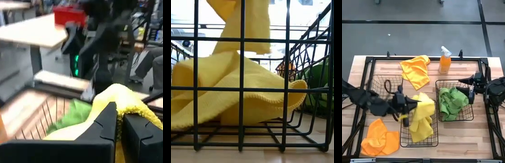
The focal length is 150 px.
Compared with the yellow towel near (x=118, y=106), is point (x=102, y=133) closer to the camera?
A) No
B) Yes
B)
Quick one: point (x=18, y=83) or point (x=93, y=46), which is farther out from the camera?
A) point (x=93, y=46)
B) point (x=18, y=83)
B)
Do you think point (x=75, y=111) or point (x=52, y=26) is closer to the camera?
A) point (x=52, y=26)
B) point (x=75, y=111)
B)
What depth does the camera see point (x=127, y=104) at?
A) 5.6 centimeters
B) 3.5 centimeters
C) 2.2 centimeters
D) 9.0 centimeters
D)
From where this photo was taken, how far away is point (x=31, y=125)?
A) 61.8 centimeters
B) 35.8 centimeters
A)
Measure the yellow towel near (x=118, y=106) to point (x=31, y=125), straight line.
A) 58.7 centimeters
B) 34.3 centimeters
A)
